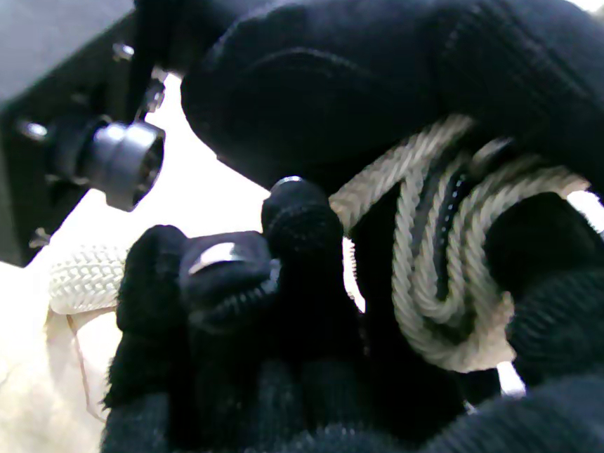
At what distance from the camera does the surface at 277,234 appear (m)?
0.086 metres
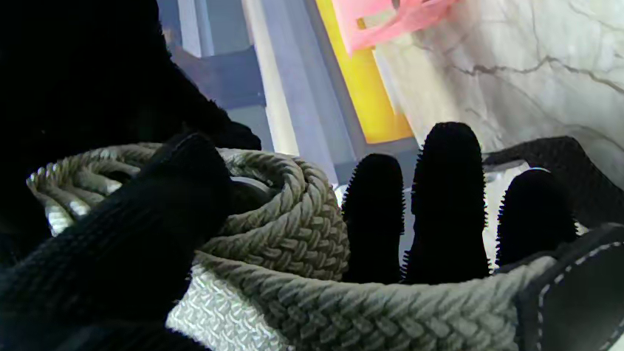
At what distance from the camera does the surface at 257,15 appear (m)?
0.654 metres
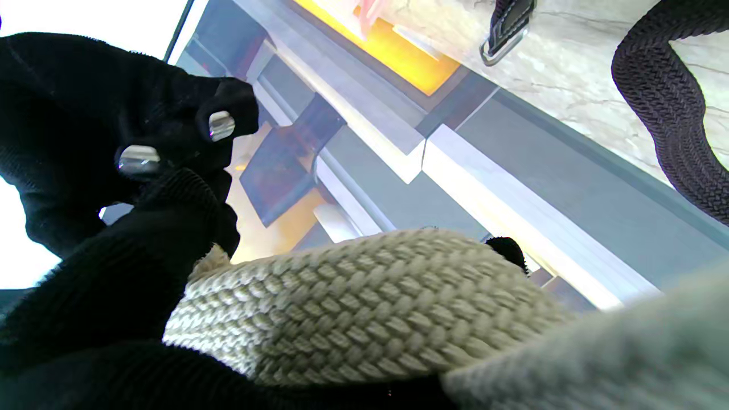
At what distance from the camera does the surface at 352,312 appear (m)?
0.061 metres
